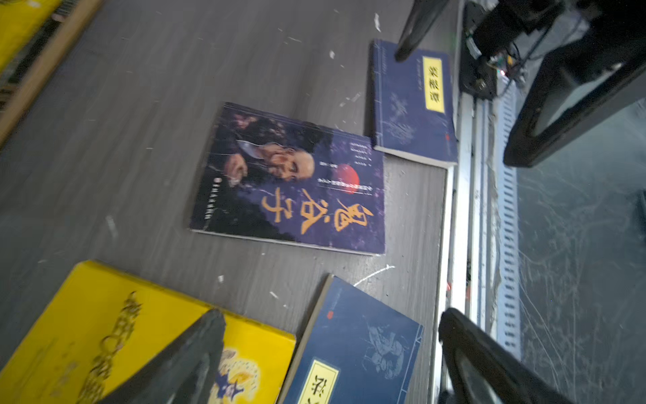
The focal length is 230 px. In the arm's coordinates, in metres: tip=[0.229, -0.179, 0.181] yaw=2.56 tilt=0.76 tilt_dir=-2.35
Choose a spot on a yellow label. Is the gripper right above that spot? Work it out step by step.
Yellow label: at (434, 90)
Going straight down, the gripper lands at: (301, 285)
Offset right in the picture ≈ 0.198 m
Offset up in the picture ≈ 0.264 m
Picture right, in the arm's axes = (cos(yaw), sin(yaw)) = (cos(2.56), sin(2.56)) = (-0.836, 0.549)
Picture up, in the arm's axes = (-sin(yaw), cos(yaw)) = (-0.549, -0.836)
Move = offset right * picture right + offset up * picture up = 0.198 * (-0.836, 0.549) + 0.264 * (-0.549, -0.836) = (-0.310, -0.112) m
Target = tip + move = (0.229, -0.179) + (-0.310, -0.112) = (-0.081, -0.291) m
Length of the move = sqrt((-0.310)^2 + (-0.112)^2) = 0.330 m
Lined up (within 0.02 m)? 0.330 >= 0.02, so no
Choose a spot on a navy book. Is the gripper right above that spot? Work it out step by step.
Navy book: at (353, 364)
Going straight down, the gripper lands at: (301, 285)
Offset right in the picture ≈ 0.056 m
Offset up in the picture ≈ -0.073 m
Picture right, in the arm's axes = (cos(yaw), sin(yaw)) = (cos(2.56), sin(2.56)) = (-0.836, 0.549)
Picture up, in the arm's axes = (-sin(yaw), cos(yaw)) = (-0.549, -0.836)
Move = offset right * picture right + offset up * picture up = 0.056 * (-0.836, 0.549) + (-0.073) * (-0.549, -0.836) = (-0.007, 0.092) m
Target = tip + move = (0.229, -0.179) + (-0.007, 0.092) = (0.222, -0.087) m
Length of the move = sqrt((-0.007)^2 + 0.092^2) = 0.092 m
Lined up (within 0.02 m)? 0.092 >= 0.02, so no
